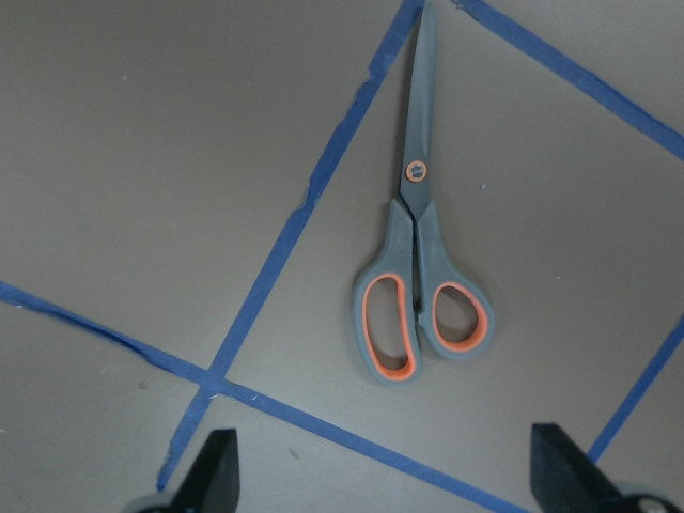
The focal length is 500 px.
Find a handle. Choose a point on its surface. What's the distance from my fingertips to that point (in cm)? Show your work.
Where the fingertips would meet: at (381, 437), depth ≈ 16.0 cm
Handle: at (392, 264), depth ≈ 26.8 cm
Ahead = object depth - fingertip depth = 26.8 - 16.0 = 10.8 cm
Right of the fingertips ≈ 1.4 cm
Down from the fingertips ≈ -5.4 cm
Distance = √(ahead² + right² + down²) = √(10.8² + 1.4² + (-5.4)²) = 12.2 cm
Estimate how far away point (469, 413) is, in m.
0.30
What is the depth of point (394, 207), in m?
0.26
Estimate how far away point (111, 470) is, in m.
0.29
